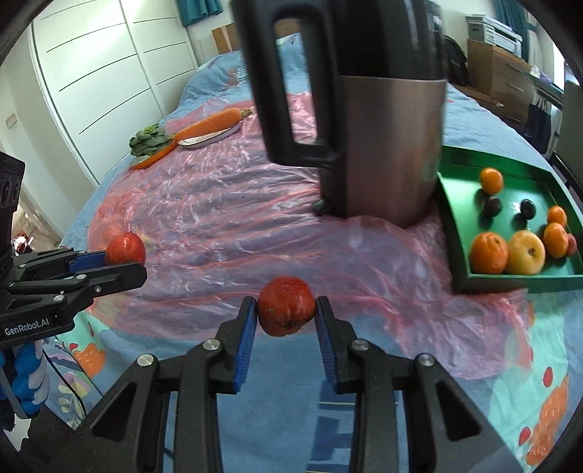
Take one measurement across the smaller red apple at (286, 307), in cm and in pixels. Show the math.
Actual size ≈ 3.2 cm
Opposite edges: (280, 276), (291, 334)
Size in pixels = √((291 − 280)² + (334 − 276)²) = 59 px
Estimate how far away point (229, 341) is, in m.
0.08
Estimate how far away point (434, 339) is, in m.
0.13
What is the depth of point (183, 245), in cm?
26.3
